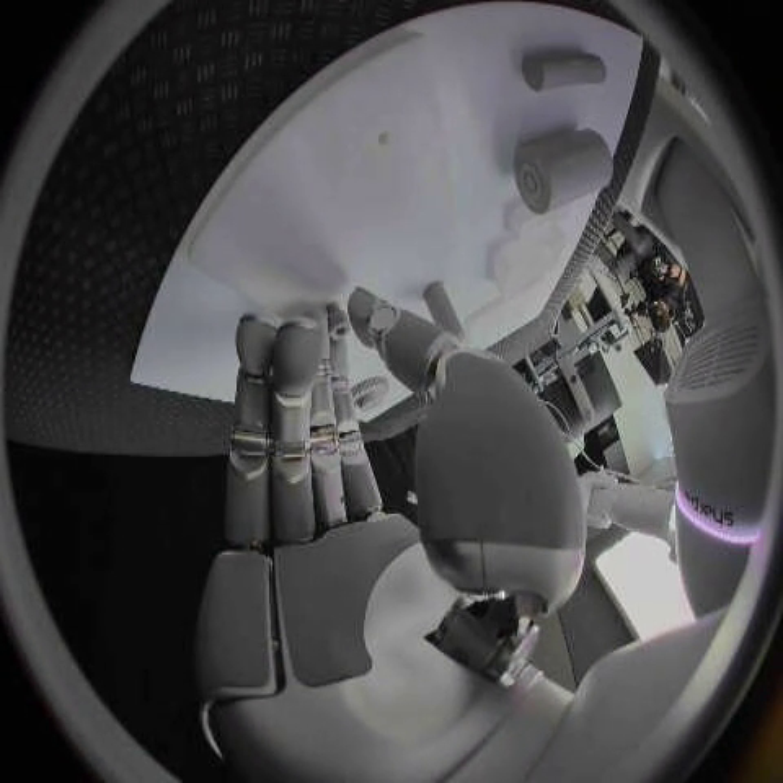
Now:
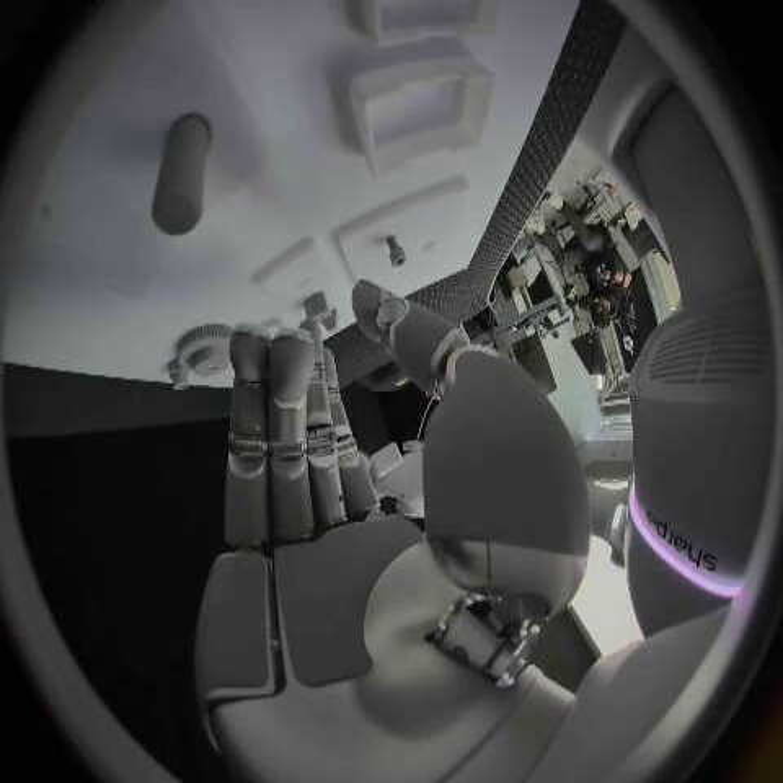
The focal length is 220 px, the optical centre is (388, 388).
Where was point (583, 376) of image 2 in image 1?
[649, 387]
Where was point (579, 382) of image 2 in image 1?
[646, 395]
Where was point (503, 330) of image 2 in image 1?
[566, 352]
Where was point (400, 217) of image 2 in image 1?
[505, 304]
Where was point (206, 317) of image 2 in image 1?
[376, 371]
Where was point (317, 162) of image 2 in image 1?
[472, 287]
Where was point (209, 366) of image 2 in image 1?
[368, 405]
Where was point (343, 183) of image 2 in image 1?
[480, 293]
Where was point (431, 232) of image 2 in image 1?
[519, 305]
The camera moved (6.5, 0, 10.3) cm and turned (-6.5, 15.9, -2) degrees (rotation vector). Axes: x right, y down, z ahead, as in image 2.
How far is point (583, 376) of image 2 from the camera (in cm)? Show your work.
Match in image 1: (649, 387)
Lens distortion: too large to triangulate
Depth by eye ≈ 255.8 cm
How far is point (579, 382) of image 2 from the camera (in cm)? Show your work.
Match in image 1: (646, 395)
Lens distortion: too large to triangulate
Depth by eye ≈ 260.2 cm
